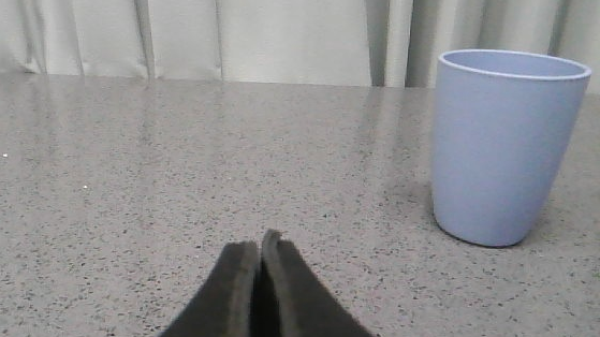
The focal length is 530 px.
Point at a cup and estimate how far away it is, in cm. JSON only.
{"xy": [506, 108], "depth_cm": 27.2}
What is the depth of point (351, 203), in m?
0.36
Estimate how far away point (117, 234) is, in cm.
31.7
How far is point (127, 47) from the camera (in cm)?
67.6
